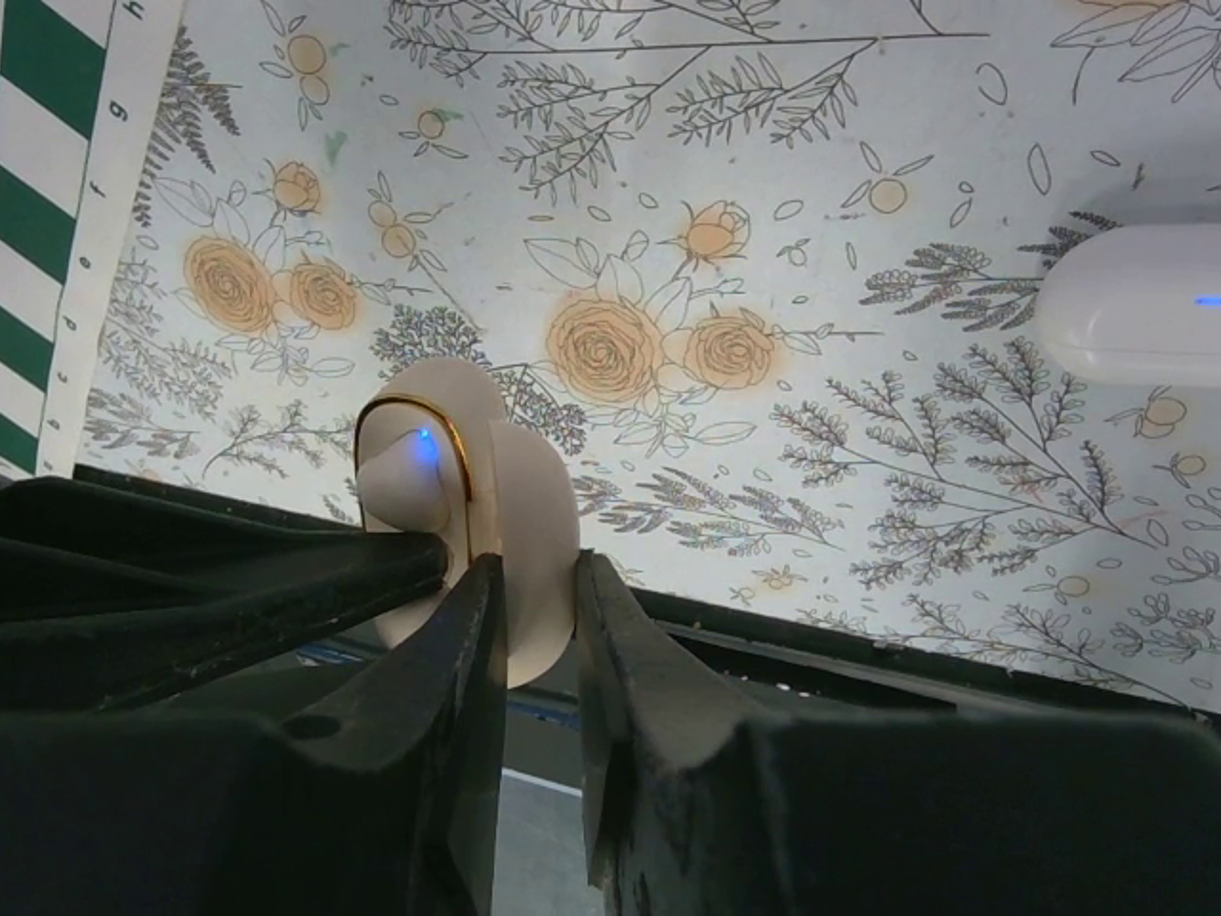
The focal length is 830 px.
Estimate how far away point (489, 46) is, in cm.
22.8
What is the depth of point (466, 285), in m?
0.28
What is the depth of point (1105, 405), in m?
0.23
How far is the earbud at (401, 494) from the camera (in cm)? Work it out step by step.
Real size ~ 1.6 cm
Opposite edges: (393, 444), (408, 529)
Apparent size = sqrt((408 - 393)**2 + (529 - 444)**2) = 86 px
Depth = focal length * real size / apparent size = 830 * 1.6 / 86 = 15.4 cm
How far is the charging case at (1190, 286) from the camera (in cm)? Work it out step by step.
Real size ~ 3.8 cm
Opposite edges: (1190, 226), (1190, 384)
Apparent size = 384 - 226 = 158 px
Depth = focal length * real size / apparent size = 830 * 3.8 / 158 = 20.0 cm
